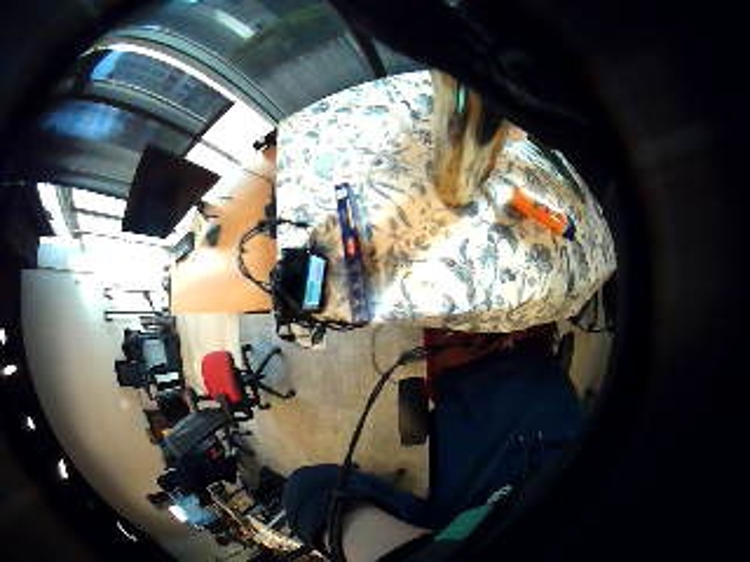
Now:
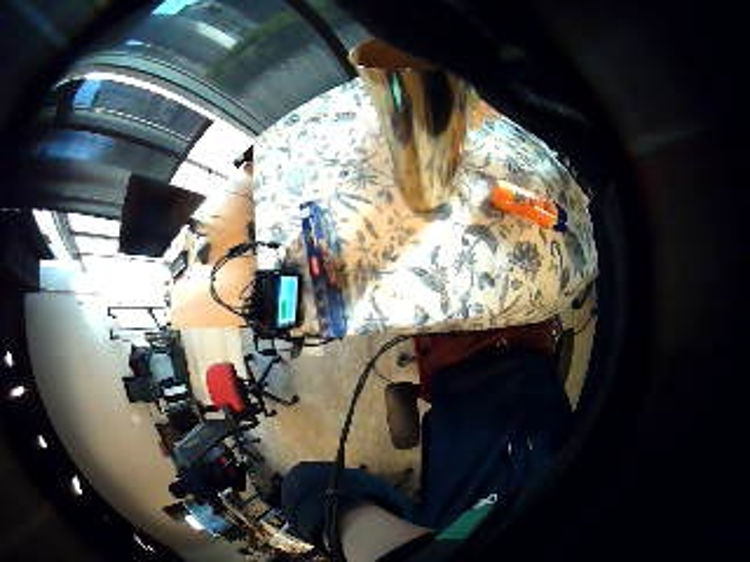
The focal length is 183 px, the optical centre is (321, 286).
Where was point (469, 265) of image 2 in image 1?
[493, 260]
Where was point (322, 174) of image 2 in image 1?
[353, 161]
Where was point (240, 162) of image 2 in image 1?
[260, 145]
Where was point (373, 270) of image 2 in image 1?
[404, 257]
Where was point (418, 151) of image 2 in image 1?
[463, 152]
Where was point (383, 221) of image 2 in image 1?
[415, 211]
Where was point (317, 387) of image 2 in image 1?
[315, 382]
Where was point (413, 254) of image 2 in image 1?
[443, 245]
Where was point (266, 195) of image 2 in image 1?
[290, 177]
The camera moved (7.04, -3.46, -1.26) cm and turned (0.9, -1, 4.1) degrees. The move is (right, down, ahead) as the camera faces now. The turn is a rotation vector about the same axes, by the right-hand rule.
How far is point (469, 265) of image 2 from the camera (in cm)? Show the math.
Same point in image 1: (493, 260)
Lens distortion: too large to triangulate
Depth by eye ≈ 28.4 cm
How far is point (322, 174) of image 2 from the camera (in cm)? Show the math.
Same point in image 1: (353, 161)
Lens distortion: too large to triangulate
Depth by eye ≈ 45.4 cm
